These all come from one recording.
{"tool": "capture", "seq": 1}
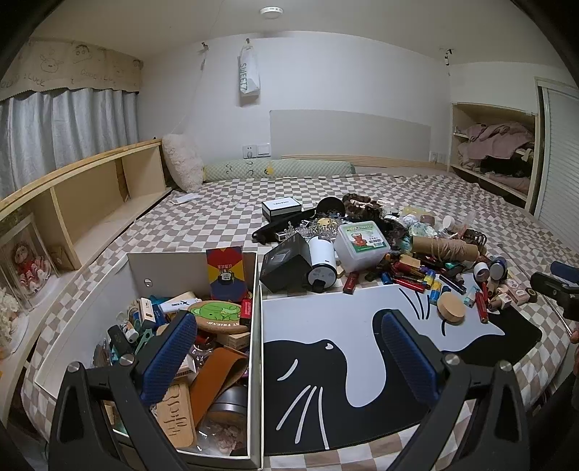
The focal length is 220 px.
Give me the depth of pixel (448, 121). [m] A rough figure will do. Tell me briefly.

Roughly 1.17 m from the viewpoint.

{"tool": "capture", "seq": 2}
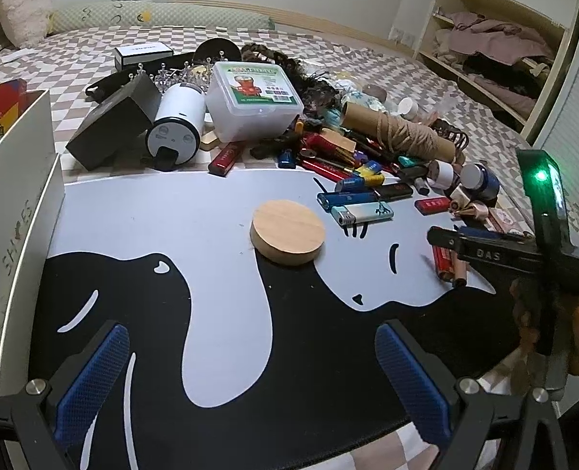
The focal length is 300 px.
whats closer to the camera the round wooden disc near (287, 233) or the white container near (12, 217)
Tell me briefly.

The white container is in front.

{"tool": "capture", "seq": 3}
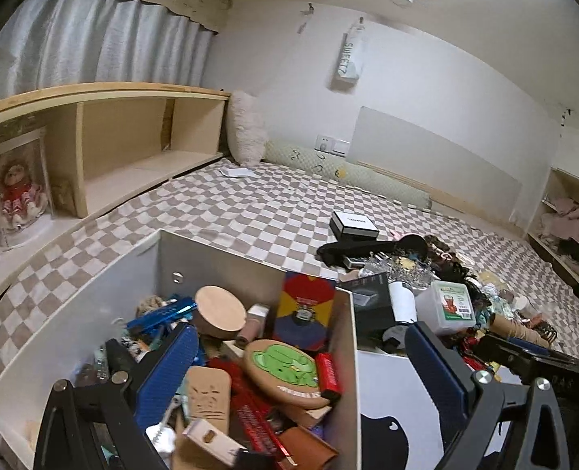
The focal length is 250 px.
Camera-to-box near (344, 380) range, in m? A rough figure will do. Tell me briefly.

Roughly 0.19 m from the viewpoint.

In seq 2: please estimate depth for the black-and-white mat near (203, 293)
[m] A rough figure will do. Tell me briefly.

Somewhere near 0.21 m.

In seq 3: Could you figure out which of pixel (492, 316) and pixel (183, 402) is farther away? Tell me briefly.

Pixel (492, 316).

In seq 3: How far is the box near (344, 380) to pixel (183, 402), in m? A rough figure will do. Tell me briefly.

About 0.14 m apart.

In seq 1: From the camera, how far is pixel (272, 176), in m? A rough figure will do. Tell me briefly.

It's 1.22 m away.

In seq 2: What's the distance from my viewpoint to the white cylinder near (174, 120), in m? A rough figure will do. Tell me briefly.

0.28 m, roughly.

